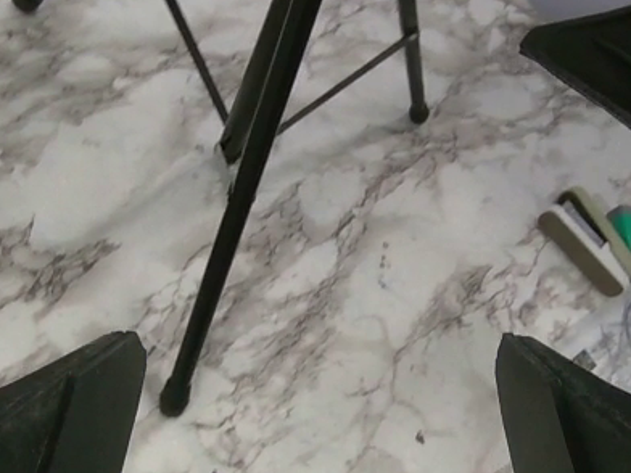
Does the gap between the lens and pixel column 358, row 312 exceed 30 centimetres? Answer: yep
Which is nearer in depth, pixel column 190, row 449 or pixel column 37, row 16? Reply in plain English. Answer: Pixel column 190, row 449 is the nearer one.
Find the depth of pixel column 303, row 332. Reply in plain English. Answer: The camera is 46.3 centimetres from pixel column 303, row 332.
